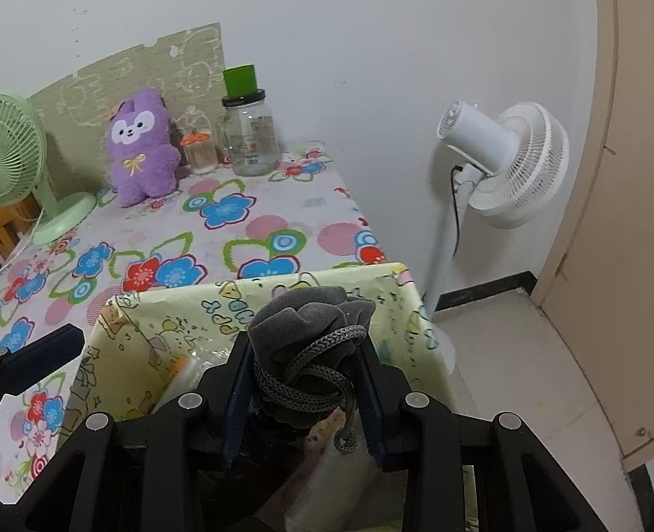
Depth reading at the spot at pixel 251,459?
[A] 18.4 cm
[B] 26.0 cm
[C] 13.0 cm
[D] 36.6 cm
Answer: C
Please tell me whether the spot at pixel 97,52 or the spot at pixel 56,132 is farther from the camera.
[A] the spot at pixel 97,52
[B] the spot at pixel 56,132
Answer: B
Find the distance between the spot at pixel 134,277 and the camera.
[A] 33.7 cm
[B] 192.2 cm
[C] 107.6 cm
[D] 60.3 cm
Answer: A
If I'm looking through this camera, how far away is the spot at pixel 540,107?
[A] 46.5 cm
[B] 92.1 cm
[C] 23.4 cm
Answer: A
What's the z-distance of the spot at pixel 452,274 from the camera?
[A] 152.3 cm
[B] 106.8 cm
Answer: B
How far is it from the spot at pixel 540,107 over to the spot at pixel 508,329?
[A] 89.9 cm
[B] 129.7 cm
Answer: A
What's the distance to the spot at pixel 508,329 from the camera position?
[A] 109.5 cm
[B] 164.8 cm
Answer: A
